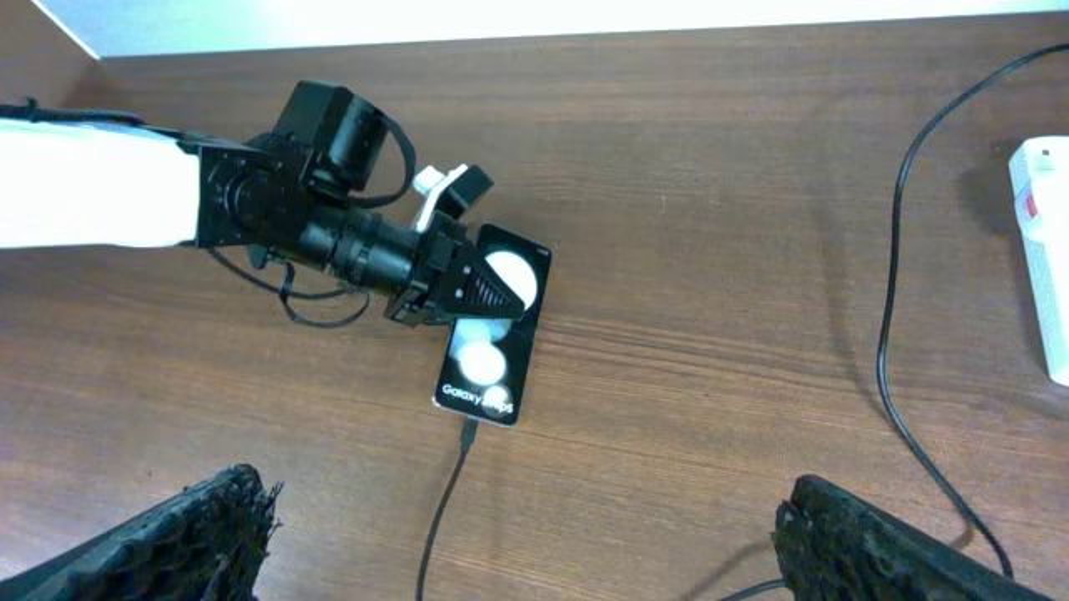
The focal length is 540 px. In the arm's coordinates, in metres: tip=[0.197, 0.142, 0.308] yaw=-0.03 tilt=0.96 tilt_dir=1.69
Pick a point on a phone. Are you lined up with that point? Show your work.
Phone: at (491, 343)
Going straight down, the gripper lands at: (629, 577)
Offset right in the picture ≈ -0.100 m
Offset up in the picture ≈ 0.178 m
Picture right, in the arm's axes = (cos(yaw), sin(yaw)) = (cos(-0.03), sin(-0.03)) = (1.000, -0.030)
Picture up, in the arm's axes = (-sin(yaw), cos(yaw)) = (0.030, 1.000)
Move = offset right * picture right + offset up * picture up = -0.100 * (1.000, -0.030) + 0.178 * (0.030, 1.000) = (-0.095, 0.181) m
New position = tip + move = (0.197, 0.142) + (-0.095, 0.181) = (0.102, 0.323) m
Distance to move = sqrt((-0.095)^2 + 0.181^2) = 0.204 m
Lined up (within 0.02 m)? 0.204 >= 0.02, so no
